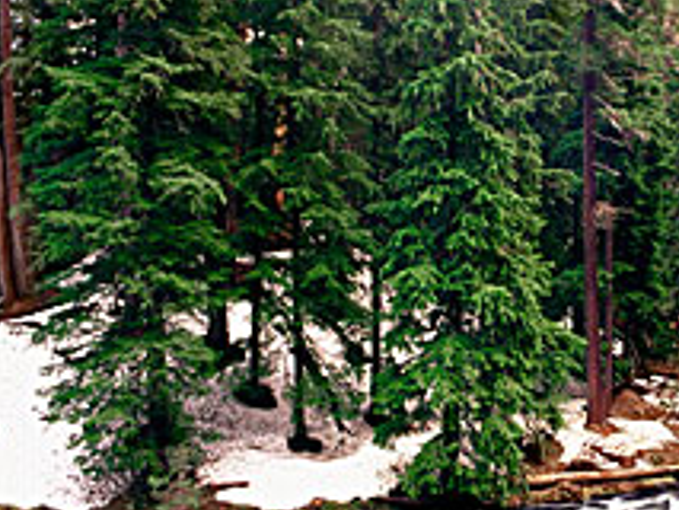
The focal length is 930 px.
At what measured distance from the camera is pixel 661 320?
94.4 feet

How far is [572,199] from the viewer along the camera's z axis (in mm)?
25667

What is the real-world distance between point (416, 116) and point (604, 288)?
31.9ft

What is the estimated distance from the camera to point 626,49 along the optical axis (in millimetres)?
23269

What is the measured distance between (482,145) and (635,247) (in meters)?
10.5

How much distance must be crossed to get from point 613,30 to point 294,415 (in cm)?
1133

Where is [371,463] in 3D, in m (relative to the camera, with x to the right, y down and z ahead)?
(0.52, 4.29, 19.87)

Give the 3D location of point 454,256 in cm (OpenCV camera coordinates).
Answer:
(203, 3, 1911)

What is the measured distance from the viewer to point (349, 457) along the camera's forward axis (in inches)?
791

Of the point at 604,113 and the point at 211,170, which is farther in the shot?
the point at 604,113

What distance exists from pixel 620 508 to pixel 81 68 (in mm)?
13363

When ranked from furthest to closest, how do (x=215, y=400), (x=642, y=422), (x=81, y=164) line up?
(x=642, y=422), (x=215, y=400), (x=81, y=164)

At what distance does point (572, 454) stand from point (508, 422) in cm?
373

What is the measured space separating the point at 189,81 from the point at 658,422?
1458 centimetres

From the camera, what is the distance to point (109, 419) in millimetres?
16470

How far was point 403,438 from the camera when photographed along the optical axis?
69.2 feet

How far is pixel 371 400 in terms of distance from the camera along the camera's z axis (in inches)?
838

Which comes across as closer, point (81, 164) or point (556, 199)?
point (81, 164)

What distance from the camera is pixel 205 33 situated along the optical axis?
17.7 meters

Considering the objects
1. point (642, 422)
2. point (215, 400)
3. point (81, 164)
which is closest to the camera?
point (81, 164)

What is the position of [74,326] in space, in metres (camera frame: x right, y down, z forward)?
(-5.03, 1.38, 17.14)

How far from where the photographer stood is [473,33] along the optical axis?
19.1 metres
